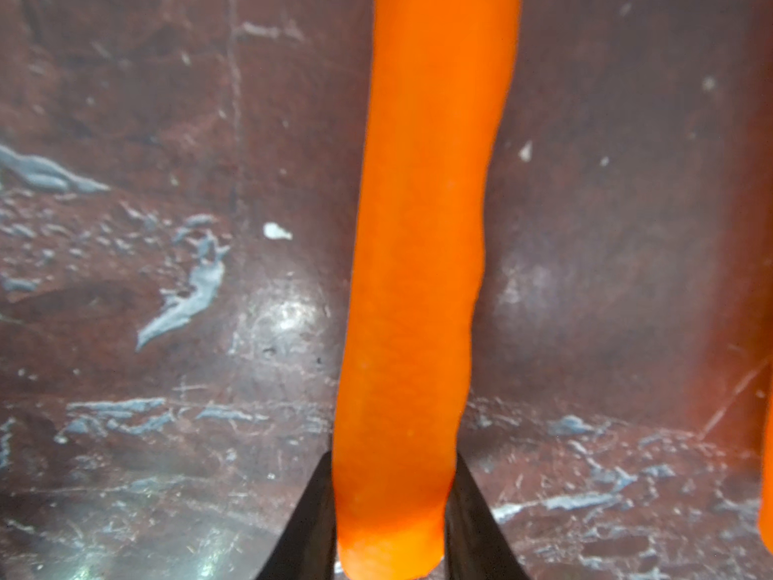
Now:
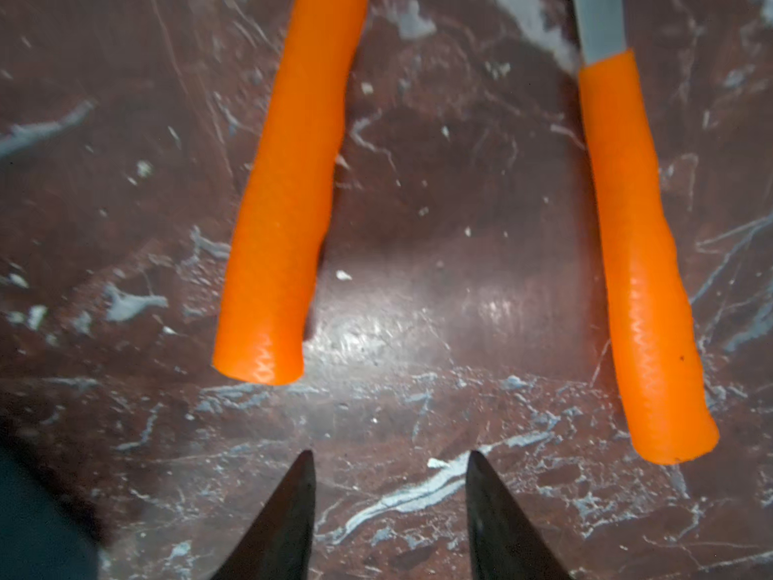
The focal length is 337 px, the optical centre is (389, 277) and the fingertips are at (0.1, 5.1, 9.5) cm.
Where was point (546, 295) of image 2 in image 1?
[659, 291]
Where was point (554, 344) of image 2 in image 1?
[654, 372]
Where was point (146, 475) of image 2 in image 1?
[21, 505]
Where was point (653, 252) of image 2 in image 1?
out of view
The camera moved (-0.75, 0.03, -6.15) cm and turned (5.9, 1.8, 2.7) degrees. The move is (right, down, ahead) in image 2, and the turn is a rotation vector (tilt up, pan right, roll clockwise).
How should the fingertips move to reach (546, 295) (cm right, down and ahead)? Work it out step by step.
Same point in image 1: (659, 291)
Lens distortion: small
Corrected for the turn = (659, 291) rotated by (-5.9, -1.8, -2.7) degrees = (645, 313)
Parallax in x = 645 - 546 = 99 px
Pixels from centre = 645 - 389 = 256 px
Depth = (focal length * move right - pixels from centre * move ahead) / parallax = (337 * (-0.75) - 256 * (-6.15)) / 99 = (-252.75 - (-1574.4)) / 99 = 1321.65 / 99 = 13.4 cm
Right of the camera = (x - centre x) * depth / focal length = (546 - 389) * 13.4 / 337 = 6.2 cm
Down from the camera = (y - centre y) * depth / focal length = (295 - 277) * 13.4 / 337 = 0.7 cm
Offset = (right, down, depth) - fingertips = (6.2, 0.7, 13.4) - (0.1, 5.1, 9.5) = (6.1, -4.4, 3.9) cm
Would the fingertips close on that exact spot? no
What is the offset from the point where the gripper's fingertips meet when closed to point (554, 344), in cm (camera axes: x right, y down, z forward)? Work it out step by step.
Same point in image 1: (654, 372)
Lens distortion: small
Corrected for the turn = (654, 372) rotated by (-5.9, -1.8, -2.7) degrees = (651, 395)
Parallax in x = 651 - 554 = 97 px
Pixels from centre = 651 - 389 = 262 px
Depth = (focal length * move right - pixels from centre * move ahead) / parallax = (337 * (-0.75) - 262 * (-6.15)) / 97 = (-252.75 - (-1611.3)) / 97 = 1358.55 / 97 = 14.0 cm
Right of the camera ≈ 6.9 cm
Down from the camera ≈ 2.6 cm
Offset = (right, down, depth) - fingertips = (6.9, 2.6, 14.0) - (0.1, 5.1, 9.5) = (6.8, -2.5, 4.5) cm
Would the fingertips close on that exact spot? no
